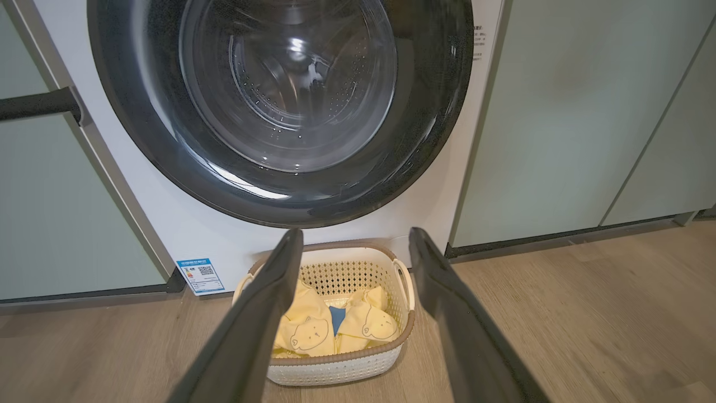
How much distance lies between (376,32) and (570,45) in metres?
0.313

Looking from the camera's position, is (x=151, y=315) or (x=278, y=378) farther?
(x=151, y=315)

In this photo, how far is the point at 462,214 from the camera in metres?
0.601

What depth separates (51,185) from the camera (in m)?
0.429

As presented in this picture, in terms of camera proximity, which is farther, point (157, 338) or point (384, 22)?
point (157, 338)

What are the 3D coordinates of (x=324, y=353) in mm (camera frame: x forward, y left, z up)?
(478, 58, -275)

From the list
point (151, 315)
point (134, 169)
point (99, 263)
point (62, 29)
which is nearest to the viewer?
point (62, 29)

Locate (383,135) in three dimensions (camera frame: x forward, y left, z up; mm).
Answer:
(433, -41, 94)

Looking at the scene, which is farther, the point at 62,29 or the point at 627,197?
the point at 627,197

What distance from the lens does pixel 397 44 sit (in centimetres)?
36.7

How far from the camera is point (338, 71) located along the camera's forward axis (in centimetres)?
41.2

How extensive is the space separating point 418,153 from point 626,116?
45.3 centimetres

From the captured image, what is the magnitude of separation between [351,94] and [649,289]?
2.824 feet

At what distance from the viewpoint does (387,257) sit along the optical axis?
56.5cm

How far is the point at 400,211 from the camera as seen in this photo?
0.569 m

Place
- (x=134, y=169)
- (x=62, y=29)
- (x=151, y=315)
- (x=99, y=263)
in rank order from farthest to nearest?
(x=151, y=315) > (x=99, y=263) > (x=134, y=169) > (x=62, y=29)

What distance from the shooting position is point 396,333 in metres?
0.479

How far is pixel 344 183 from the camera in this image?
18.47 inches

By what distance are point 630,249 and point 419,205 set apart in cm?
70.1

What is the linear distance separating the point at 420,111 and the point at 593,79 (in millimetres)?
330

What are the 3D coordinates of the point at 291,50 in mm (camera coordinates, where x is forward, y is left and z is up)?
(394, 95, 210)

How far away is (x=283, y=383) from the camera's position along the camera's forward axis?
0.479 metres

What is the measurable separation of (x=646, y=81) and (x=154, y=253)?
3.333ft
